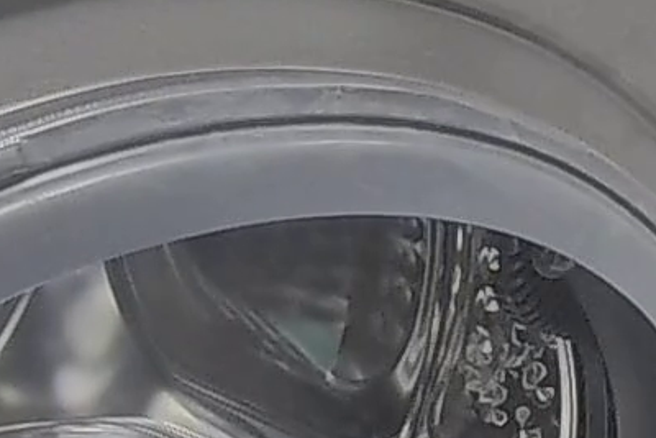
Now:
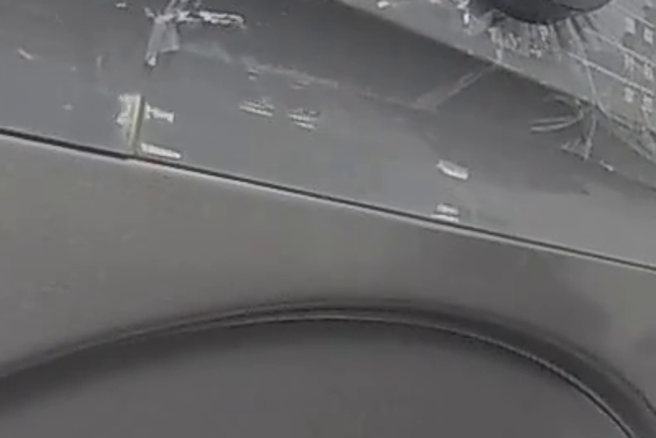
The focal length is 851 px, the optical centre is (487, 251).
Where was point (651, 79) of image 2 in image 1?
out of view
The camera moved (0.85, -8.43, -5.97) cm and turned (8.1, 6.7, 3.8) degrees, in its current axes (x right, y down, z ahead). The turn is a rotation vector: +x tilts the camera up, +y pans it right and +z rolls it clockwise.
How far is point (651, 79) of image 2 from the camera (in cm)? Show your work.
Same point in image 1: out of view, so can't triangulate
Estimated depth ≈ 24.6 cm
